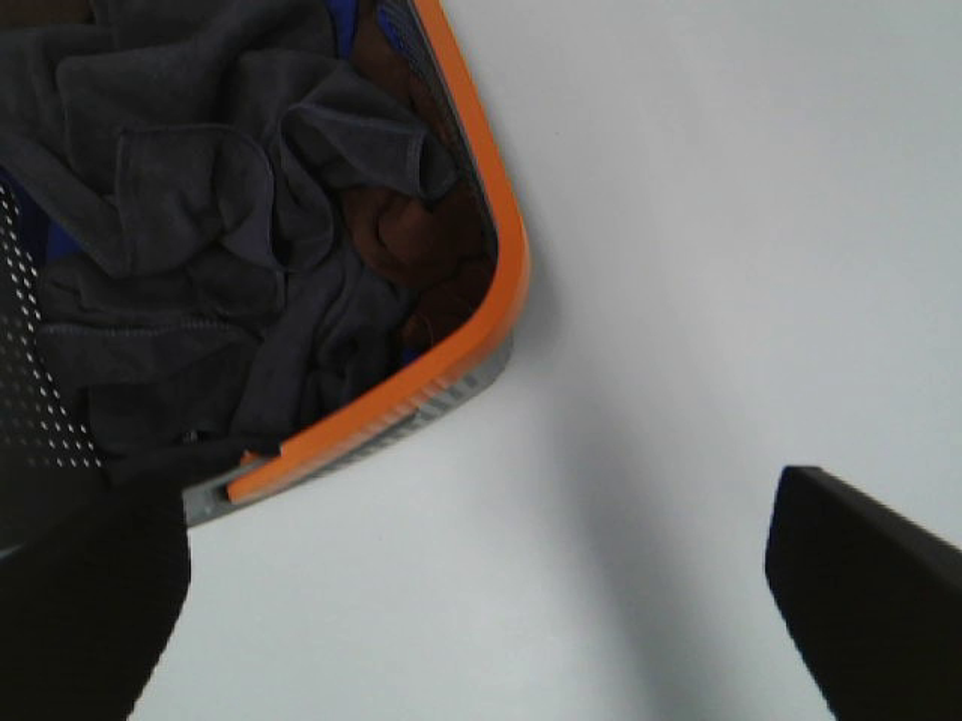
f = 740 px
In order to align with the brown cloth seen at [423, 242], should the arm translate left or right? left
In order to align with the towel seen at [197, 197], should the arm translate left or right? left
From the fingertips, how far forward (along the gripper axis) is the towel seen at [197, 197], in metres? 0.289m
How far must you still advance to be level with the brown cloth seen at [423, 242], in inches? 10.3in
